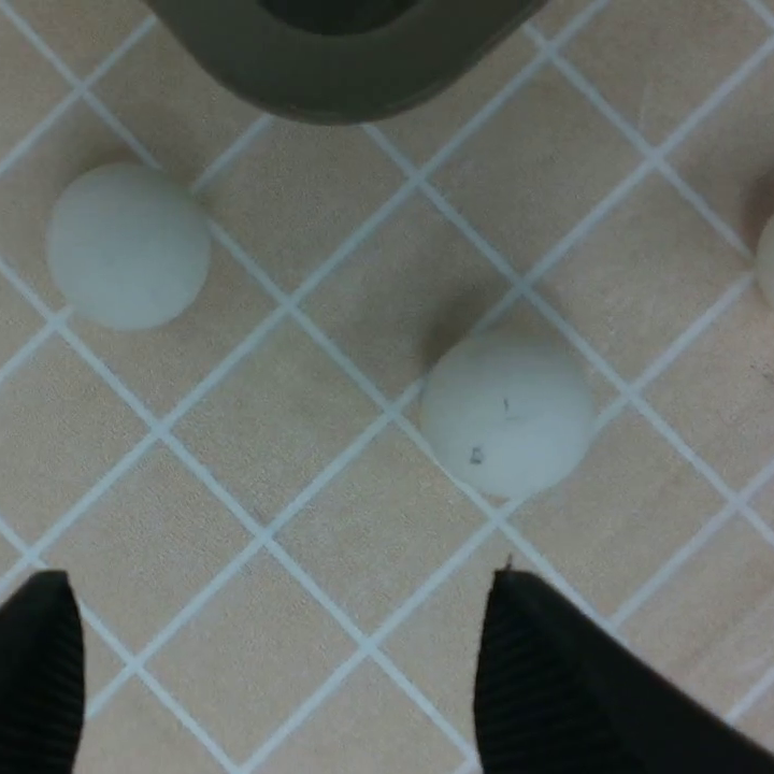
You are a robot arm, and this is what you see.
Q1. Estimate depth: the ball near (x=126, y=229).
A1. Maybe 22.7 centimeters.

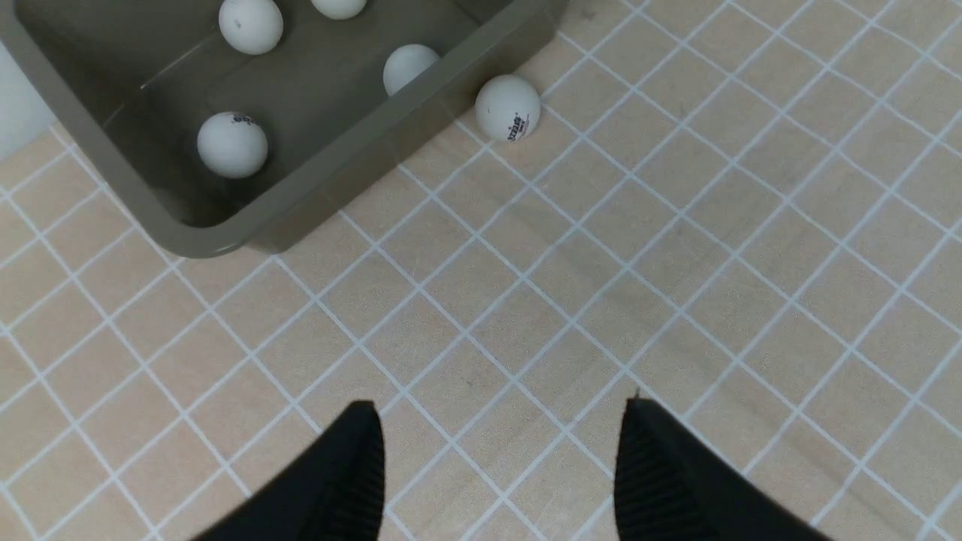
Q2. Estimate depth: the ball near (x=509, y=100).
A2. Maybe 40.1 centimeters.

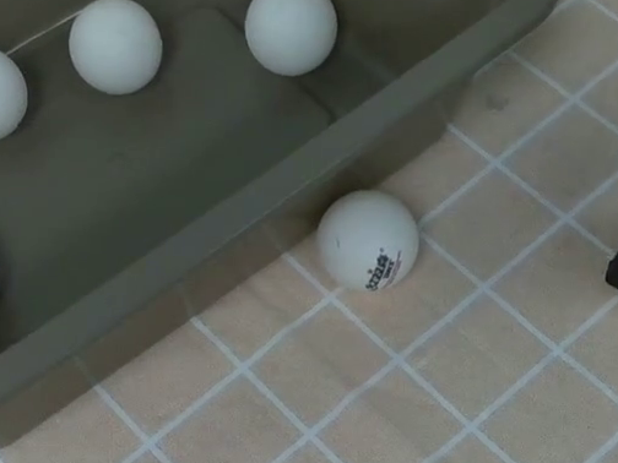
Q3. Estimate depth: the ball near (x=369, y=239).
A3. Maybe 41.9 centimeters.

